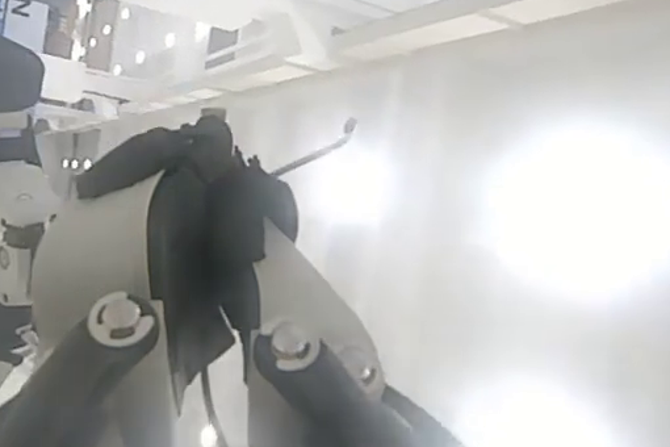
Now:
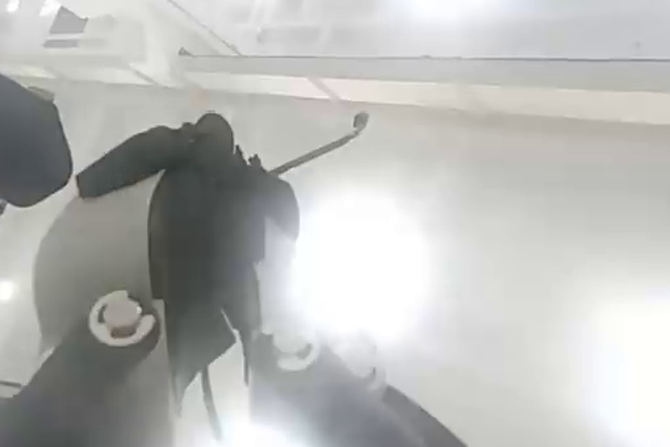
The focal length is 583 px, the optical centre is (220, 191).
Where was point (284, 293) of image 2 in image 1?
moved
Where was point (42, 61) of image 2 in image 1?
[207, 82]
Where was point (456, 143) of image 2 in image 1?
out of view
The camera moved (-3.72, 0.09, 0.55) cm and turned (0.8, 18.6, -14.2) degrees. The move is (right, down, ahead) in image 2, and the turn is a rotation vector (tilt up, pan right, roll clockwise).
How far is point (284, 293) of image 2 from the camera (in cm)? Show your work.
Same point in image 1: it moved, so can't triangulate
Depth ≈ 10.4 cm
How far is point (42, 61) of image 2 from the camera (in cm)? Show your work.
Same point in image 1: (207, 82)
Lens distortion: small
Corrected for the turn = (207, 82) rotated by (-0.8, -18.6, 14.2) degrees = (40, 61)
Parallax in x = 40 − 42 = -2 px, too small to triangulate
Depth ≈ 632.8 cm
